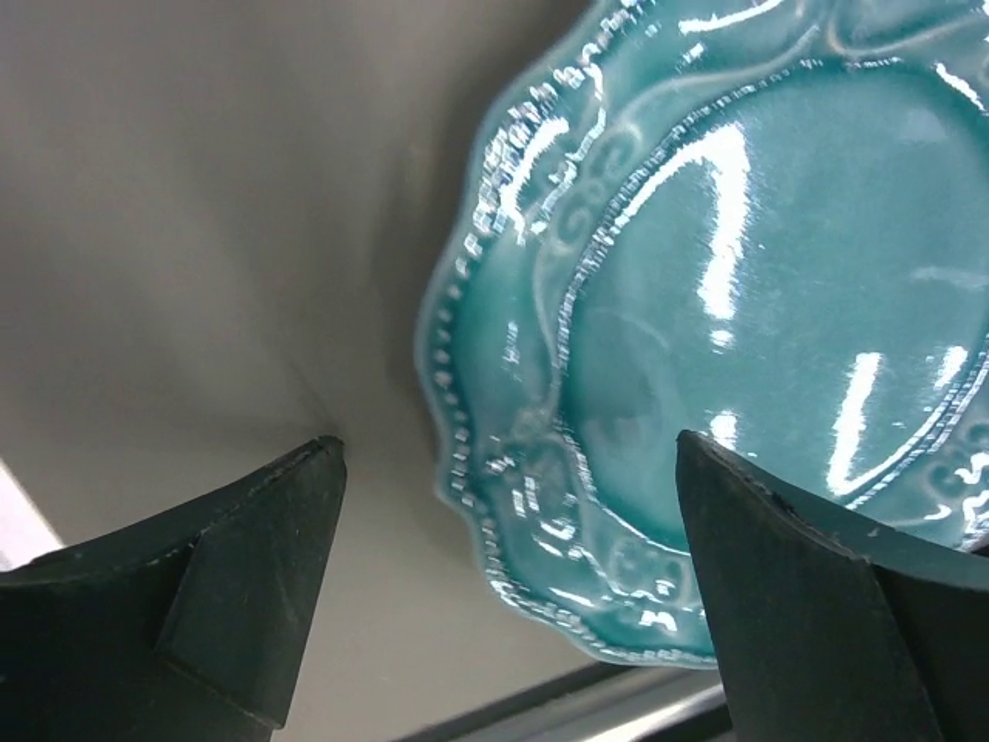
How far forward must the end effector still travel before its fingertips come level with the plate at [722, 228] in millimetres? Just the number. 36
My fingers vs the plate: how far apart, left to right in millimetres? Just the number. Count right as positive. 50
